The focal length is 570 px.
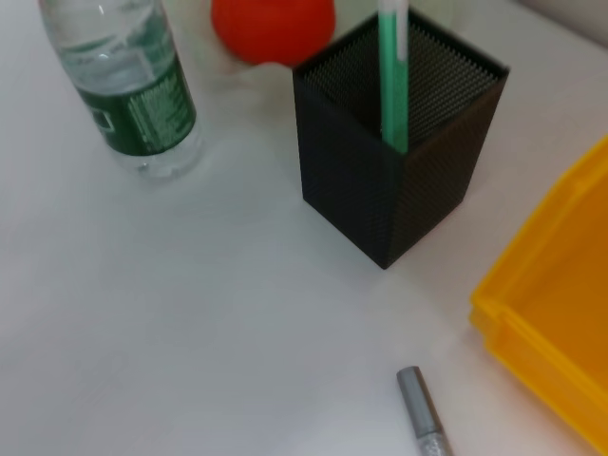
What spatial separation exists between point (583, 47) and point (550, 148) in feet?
0.322

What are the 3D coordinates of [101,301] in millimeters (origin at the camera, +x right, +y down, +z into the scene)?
(-119, 41, 329)

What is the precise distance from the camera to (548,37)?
421 mm

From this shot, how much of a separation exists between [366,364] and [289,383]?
0.136 feet

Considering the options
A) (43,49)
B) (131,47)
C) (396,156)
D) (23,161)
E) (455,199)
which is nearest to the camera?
(396,156)

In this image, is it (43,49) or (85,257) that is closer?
(85,257)

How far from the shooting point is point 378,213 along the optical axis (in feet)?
0.946

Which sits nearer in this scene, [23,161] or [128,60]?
[128,60]

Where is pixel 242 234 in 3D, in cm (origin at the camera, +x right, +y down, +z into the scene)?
(-4.1, 0.3, 34.8)

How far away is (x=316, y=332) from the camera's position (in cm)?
31.3

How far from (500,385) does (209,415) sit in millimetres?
148

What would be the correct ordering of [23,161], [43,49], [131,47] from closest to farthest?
[131,47], [23,161], [43,49]

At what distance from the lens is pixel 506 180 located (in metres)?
0.359

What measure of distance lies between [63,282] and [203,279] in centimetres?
8.2

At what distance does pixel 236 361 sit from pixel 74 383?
85mm

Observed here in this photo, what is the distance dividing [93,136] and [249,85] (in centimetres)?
11.2

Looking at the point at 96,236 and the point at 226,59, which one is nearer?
the point at 96,236

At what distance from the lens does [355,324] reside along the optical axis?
0.314 meters

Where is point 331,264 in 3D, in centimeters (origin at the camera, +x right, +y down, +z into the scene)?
(1.2, 2.1, 33.4)

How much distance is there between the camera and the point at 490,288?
250 millimetres

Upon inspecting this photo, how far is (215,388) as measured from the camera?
0.984ft

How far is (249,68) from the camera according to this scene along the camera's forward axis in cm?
41.4

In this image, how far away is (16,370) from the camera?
31.0 centimetres
